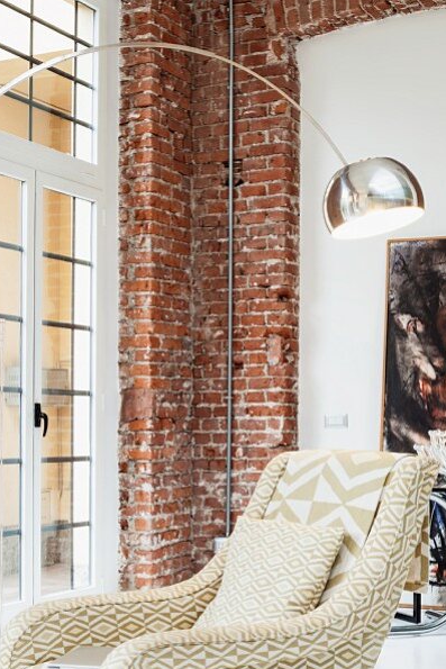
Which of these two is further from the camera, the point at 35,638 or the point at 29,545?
the point at 29,545

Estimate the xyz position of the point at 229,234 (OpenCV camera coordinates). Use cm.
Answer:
(4, -60, 703)

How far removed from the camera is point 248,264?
701 centimetres

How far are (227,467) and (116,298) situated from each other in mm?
1219

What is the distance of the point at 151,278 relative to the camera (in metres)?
6.70

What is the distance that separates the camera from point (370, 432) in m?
6.66

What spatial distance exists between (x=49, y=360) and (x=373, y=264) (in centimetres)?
197

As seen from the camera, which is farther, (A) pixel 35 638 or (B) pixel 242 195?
(B) pixel 242 195

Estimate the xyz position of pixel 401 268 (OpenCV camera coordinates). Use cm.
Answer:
(102, -38, 665)

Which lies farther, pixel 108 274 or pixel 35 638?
pixel 108 274

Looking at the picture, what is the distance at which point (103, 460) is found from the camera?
6.60 m

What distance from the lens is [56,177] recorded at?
20.6ft

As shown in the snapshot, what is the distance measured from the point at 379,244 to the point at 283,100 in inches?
40.5

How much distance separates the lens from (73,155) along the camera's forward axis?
21.3ft

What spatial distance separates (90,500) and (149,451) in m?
0.44

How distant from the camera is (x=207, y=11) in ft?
23.6

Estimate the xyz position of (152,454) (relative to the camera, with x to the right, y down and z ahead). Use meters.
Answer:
(-0.41, 0.70, 6.63)

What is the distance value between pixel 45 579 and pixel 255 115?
9.91 feet

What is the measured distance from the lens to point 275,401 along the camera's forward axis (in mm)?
6842

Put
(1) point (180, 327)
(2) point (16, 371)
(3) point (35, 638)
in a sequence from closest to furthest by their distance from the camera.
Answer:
(3) point (35, 638) < (2) point (16, 371) < (1) point (180, 327)

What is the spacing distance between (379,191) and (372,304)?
3152 mm

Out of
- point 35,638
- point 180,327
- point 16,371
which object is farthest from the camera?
point 180,327

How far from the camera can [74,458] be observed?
21.0ft
